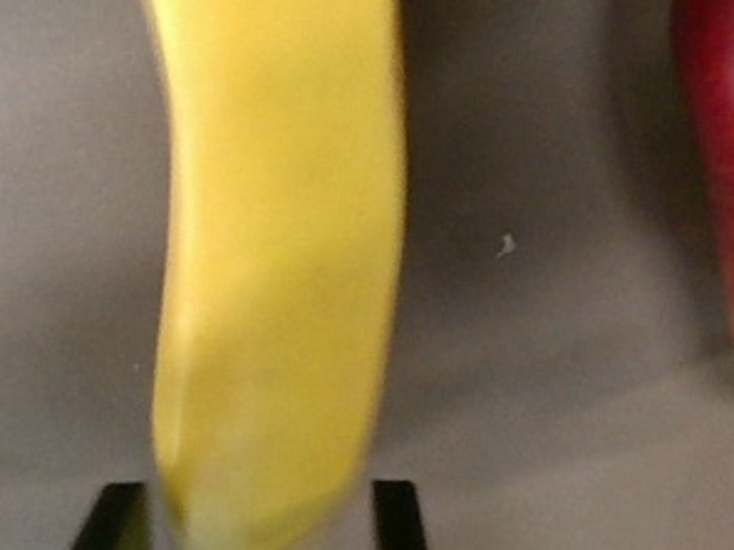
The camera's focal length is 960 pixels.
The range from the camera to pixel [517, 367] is 18.8 cm.
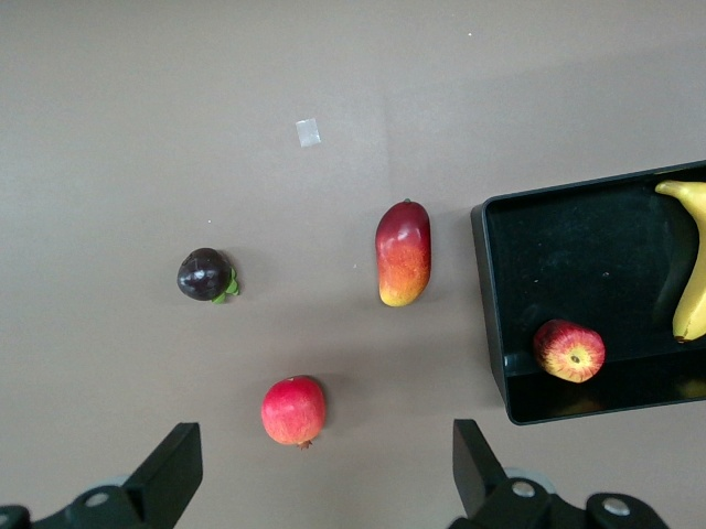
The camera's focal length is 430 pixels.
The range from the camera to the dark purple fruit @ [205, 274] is 48.3 cm.
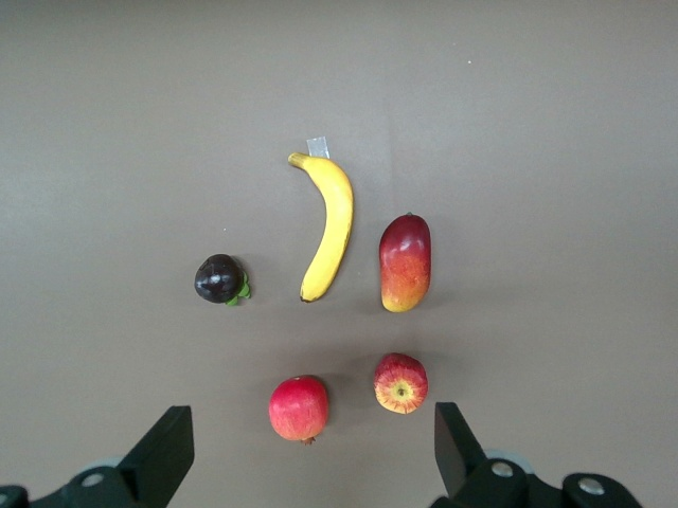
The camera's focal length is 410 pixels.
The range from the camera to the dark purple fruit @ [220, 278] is 50.2 cm.
